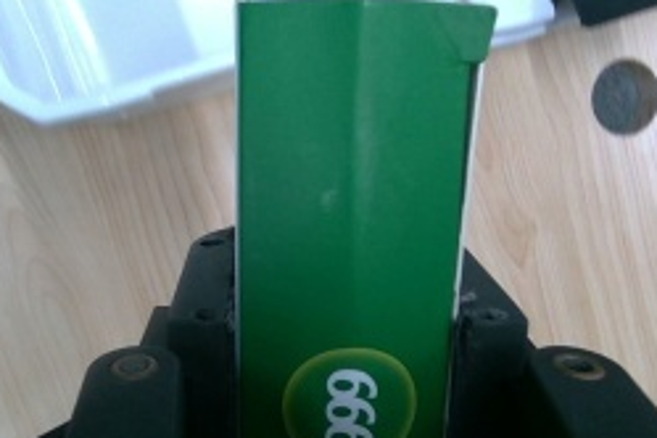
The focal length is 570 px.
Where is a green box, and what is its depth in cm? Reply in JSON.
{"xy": [357, 62], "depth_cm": 6.6}
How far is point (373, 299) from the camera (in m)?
0.073
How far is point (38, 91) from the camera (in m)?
0.316
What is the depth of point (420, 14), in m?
0.065
